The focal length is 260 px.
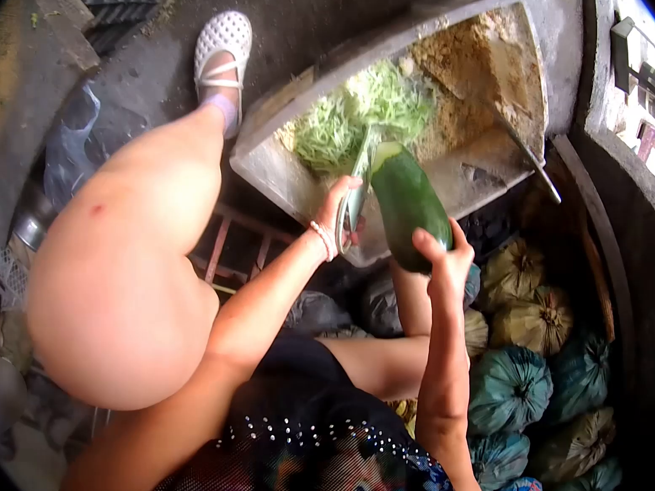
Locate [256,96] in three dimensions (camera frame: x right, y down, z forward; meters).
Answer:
(-0.125, -0.264, 0.392)

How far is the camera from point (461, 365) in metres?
0.302

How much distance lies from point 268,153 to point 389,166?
193mm

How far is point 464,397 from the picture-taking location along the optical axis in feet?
0.952

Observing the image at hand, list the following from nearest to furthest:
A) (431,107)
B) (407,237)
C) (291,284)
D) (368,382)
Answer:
(291,284), (407,237), (368,382), (431,107)

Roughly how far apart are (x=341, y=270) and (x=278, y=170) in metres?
0.586

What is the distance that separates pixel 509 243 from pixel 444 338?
81.0 centimetres

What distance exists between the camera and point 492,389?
551 millimetres

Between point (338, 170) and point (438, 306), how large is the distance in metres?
0.287

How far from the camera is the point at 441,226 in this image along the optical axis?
332 mm

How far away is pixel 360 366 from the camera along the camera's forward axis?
1.350ft

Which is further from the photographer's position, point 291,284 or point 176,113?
point 176,113

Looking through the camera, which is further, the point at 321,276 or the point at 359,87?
the point at 321,276

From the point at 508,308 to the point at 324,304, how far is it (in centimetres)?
70.2

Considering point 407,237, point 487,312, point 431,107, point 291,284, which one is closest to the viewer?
point 291,284

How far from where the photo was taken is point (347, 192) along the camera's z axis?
342mm

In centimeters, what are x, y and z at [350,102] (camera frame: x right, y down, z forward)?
(4.1, -24.9, 40.2)

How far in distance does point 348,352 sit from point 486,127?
22.87 inches

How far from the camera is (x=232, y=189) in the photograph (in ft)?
1.816

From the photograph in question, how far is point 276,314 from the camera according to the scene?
11.04 inches

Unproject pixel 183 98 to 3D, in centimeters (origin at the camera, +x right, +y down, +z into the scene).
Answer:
(-26.2, -26.5, 36.2)

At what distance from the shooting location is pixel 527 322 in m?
0.662
